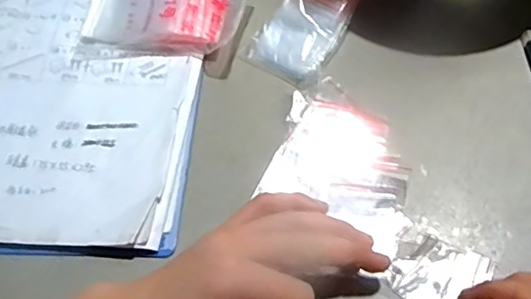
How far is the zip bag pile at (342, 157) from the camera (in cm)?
40.2
